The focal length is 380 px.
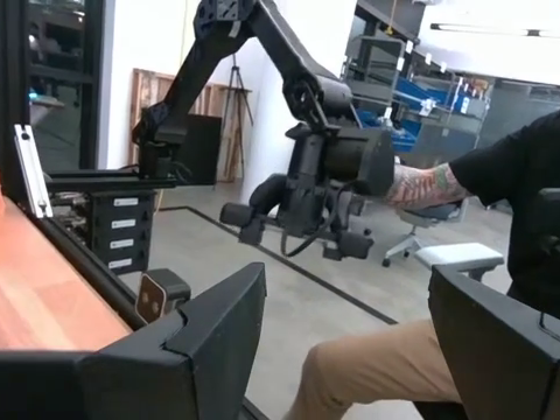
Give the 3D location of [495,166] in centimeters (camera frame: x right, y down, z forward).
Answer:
(38.3, -7.8, 64.1)

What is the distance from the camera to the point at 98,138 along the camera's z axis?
11.201ft

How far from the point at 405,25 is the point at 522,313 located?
5.261m

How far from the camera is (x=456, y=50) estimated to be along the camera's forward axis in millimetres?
4405

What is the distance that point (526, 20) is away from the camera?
3.996m

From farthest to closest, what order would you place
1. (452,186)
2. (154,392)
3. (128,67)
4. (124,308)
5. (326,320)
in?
1. (128,67)
2. (326,320)
3. (452,186)
4. (124,308)
5. (154,392)

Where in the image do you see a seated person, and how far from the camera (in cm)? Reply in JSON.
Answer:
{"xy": [526, 169], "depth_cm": 61.9}

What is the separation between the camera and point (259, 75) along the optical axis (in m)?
3.727

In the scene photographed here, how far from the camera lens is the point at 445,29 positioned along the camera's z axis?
442.2cm

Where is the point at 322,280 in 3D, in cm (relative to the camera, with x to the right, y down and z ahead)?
(28.5, 46.7, 248.0)

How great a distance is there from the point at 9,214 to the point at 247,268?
1.950ft

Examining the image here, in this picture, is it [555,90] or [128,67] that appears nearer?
[128,67]

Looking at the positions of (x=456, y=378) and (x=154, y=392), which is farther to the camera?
(x=456, y=378)

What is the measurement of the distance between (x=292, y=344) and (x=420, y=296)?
1.147m

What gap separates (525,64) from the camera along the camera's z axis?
13.327 ft

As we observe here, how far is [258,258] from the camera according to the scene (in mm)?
2647

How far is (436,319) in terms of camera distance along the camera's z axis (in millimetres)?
96

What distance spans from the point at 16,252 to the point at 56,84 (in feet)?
11.311
